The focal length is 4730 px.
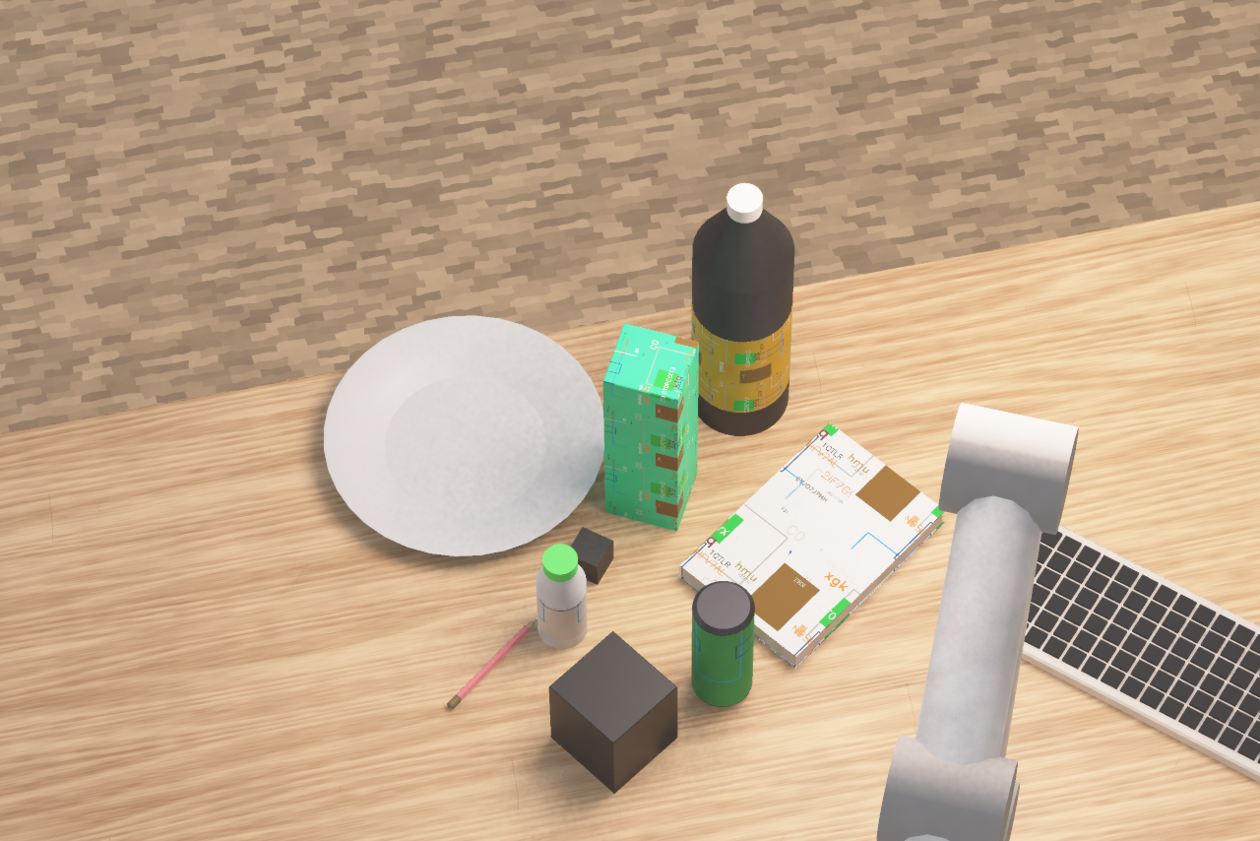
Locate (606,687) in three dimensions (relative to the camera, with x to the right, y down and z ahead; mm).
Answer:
(-20, 225, 3984)

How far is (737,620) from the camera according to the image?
3.969m

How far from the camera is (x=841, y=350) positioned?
14.011 ft

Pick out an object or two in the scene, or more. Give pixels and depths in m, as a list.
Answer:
- block [593,553]: 4.124 m
- box [613,712]: 3.972 m

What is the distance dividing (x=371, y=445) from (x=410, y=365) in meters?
0.088

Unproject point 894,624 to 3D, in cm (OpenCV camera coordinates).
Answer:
(23.0, 17.8, 412.0)

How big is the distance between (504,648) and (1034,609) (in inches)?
18.16

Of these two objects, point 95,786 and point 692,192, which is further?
point 692,192

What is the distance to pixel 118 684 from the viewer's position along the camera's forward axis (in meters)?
4.093

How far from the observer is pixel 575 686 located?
13.074 feet

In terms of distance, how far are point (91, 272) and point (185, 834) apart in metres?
1.237

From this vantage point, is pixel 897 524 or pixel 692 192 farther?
pixel 692 192

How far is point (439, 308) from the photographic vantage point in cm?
509.6

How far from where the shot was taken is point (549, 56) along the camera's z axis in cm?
527.2

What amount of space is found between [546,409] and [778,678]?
1.111ft

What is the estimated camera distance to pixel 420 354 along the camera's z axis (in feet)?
13.960

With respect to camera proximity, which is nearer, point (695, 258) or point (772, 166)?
point (695, 258)

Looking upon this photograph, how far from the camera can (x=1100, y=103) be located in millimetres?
5233
